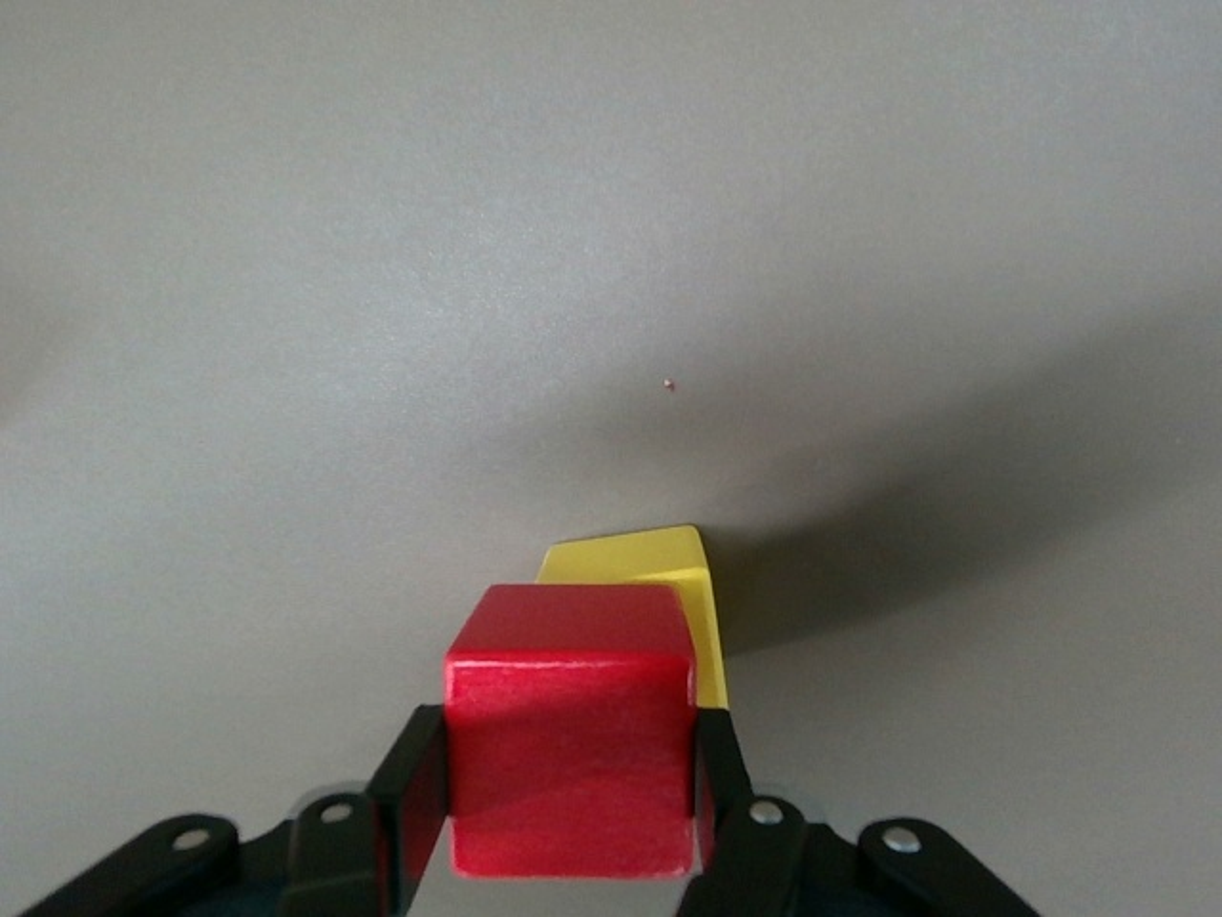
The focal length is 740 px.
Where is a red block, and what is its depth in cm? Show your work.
Pixel: (569, 736)
Opposite edges: (569, 587), (569, 877)
Size in the image = 877 - 587 = 290 px
Actual size ≈ 6.4 cm
Depth = focal length · actual size / size in the image = 740 · 6.4 / 290 = 16.3 cm
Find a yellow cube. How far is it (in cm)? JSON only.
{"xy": [652, 566], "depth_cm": 21.2}
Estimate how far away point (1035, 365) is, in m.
0.235
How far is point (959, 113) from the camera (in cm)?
22.1
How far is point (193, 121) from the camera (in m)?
0.226
